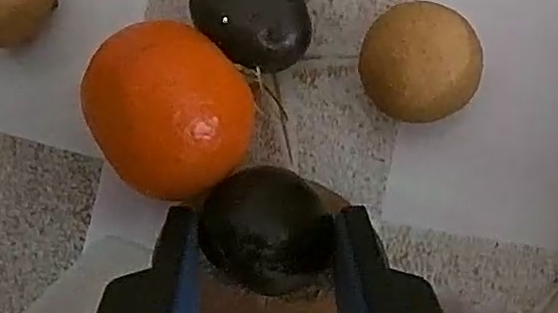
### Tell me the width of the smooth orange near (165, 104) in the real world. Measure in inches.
1.2 in

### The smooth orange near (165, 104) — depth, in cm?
11.4 cm

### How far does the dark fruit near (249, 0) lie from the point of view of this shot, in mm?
131 mm

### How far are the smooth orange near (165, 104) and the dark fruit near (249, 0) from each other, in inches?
1.2 in

